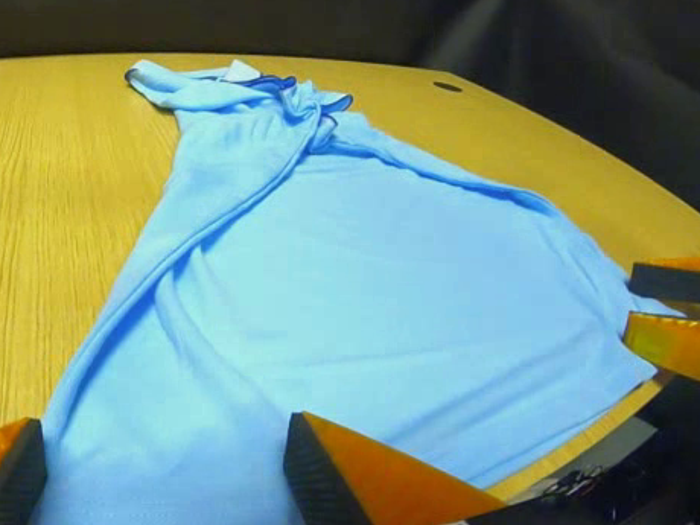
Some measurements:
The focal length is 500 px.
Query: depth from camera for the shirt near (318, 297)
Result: 245 mm.
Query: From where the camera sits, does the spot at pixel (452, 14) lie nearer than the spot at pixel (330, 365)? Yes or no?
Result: No.
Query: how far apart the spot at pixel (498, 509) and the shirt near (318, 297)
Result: 166 mm.
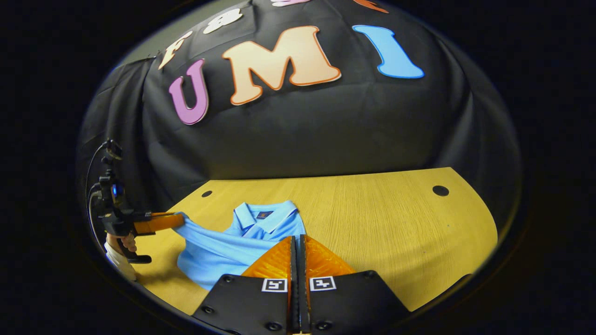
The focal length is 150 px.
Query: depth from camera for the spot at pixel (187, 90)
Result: 392 mm.
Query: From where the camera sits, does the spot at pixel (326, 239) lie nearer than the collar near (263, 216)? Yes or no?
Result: Yes.
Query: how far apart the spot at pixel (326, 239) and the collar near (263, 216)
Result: 178 mm.
